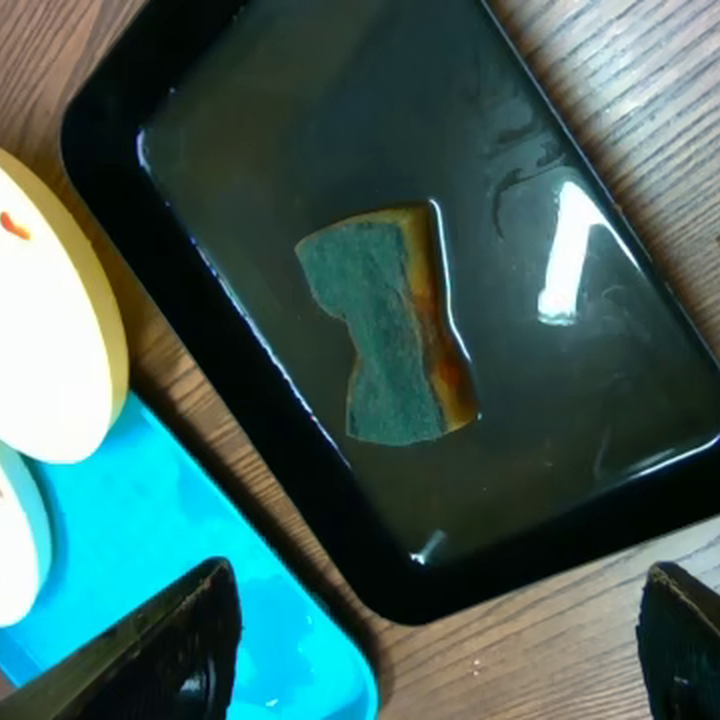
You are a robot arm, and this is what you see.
Query: Need to move the gripper toward the black tray located at (275, 117) — which way sideways should it go? Return JSON.
Result: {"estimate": "left"}
Query: Looking through the camera, how would the sponge located at (369, 259) have to move, left/right, up/down and forward/back, to end up at the black tray located at (275, 117)? I need it in cm. A rough figure will do. Use signs: + is left and up and forward. Return JSON.
Result: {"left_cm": 4, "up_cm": 6, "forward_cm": 2}
